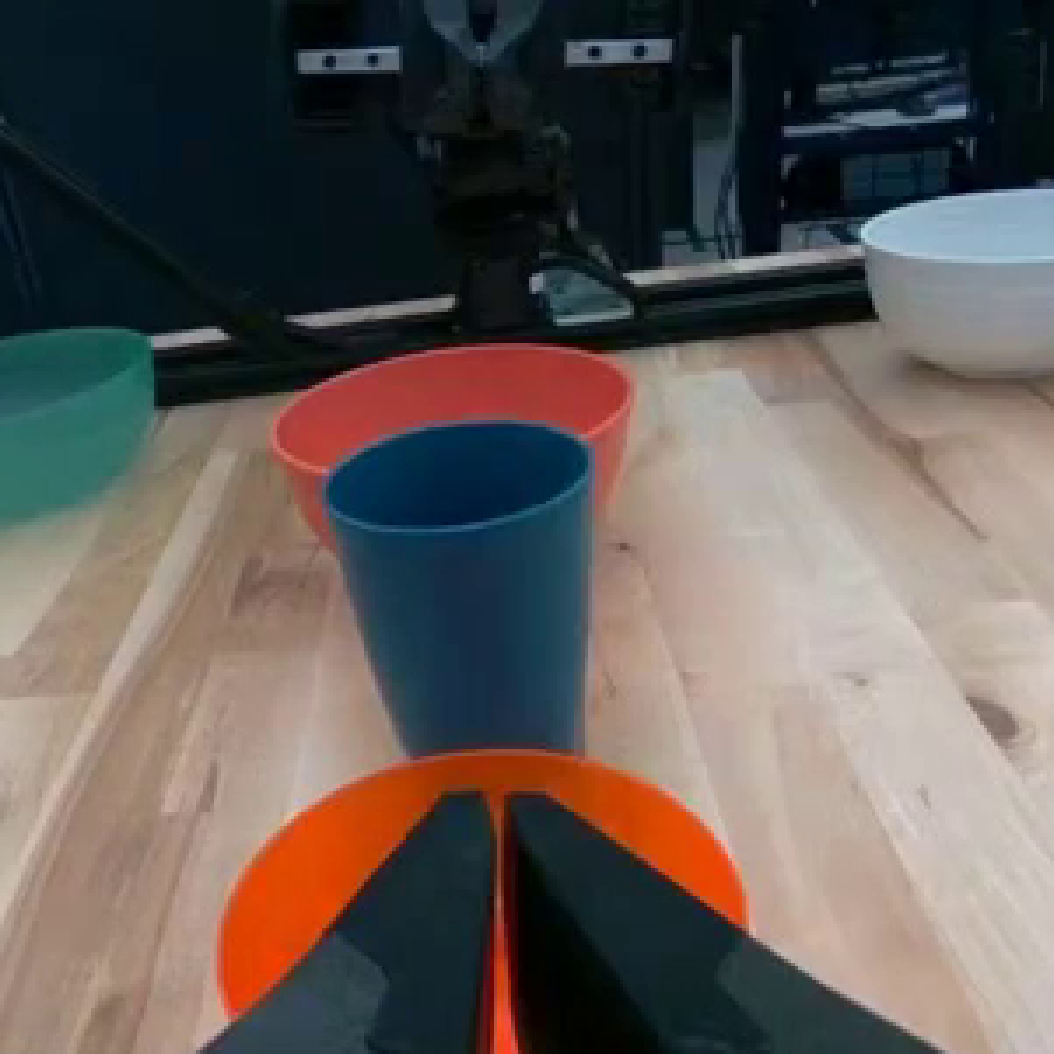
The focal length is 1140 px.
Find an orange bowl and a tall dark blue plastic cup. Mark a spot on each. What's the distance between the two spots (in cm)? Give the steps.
Orange bowl: pixel (313, 870), depth ~ 29.0 cm
Tall dark blue plastic cup: pixel (474, 527), depth ~ 29.4 cm
Offset in the image plane ~ 9.7 cm
Depth offset = 29.4 - 29.0 = 0.4 cm
Straight-line distance = sqrt(offset in the image plane**2 + depth offset**2) = sqrt(9.7**2 + 0.4**2) = 9.7 cm
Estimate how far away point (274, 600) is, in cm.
49.6
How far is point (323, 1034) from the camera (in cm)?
6.1
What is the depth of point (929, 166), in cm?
256.3
